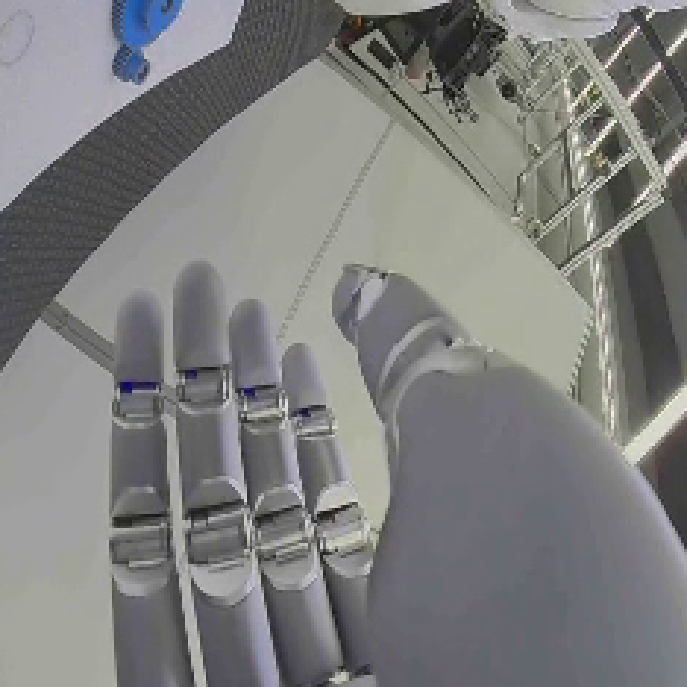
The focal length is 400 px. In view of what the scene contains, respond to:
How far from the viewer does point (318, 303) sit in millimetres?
1169

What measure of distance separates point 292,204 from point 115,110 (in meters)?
0.88

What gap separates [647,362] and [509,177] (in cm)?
131.7

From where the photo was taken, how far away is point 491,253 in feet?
3.81

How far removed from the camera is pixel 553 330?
1182mm

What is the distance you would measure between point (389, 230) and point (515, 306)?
434mm

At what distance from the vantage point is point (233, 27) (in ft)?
1.15

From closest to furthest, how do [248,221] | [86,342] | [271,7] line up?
[271,7] < [86,342] < [248,221]

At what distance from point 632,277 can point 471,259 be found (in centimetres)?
194.0

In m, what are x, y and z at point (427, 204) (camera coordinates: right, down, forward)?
(0.242, -0.342, 1.172)

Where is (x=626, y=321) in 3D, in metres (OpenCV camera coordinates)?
(1.858, -0.189, 2.217)

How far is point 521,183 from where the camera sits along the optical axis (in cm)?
243.9

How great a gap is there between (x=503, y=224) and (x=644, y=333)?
1.70 m

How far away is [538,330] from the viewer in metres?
1.18

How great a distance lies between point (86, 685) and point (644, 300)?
3.15 meters

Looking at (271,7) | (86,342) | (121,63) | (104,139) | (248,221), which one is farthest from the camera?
(248,221)

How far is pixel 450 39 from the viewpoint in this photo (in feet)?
5.04

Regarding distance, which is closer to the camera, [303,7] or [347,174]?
[303,7]

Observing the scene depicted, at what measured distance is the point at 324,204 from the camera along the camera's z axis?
1.18 meters

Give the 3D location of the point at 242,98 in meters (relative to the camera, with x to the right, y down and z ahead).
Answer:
(-0.140, -0.263, 0.503)

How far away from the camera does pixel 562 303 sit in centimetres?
117.7

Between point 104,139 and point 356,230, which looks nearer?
point 104,139
